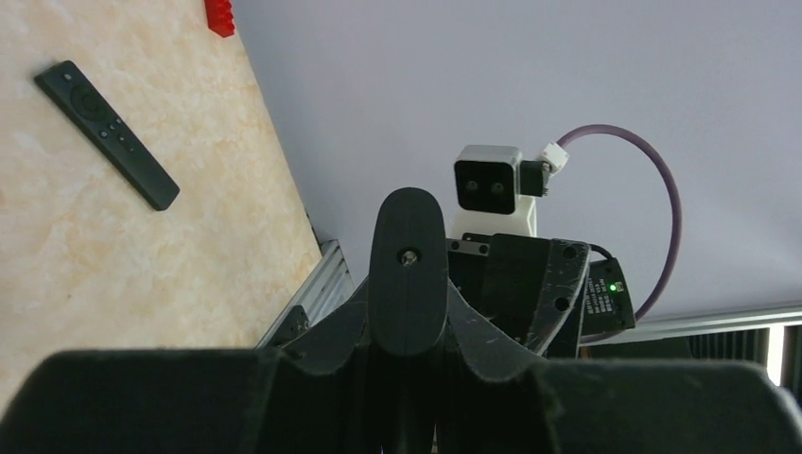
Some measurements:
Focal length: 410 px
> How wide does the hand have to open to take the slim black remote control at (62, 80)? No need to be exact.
3 cm
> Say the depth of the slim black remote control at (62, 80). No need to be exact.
34 cm
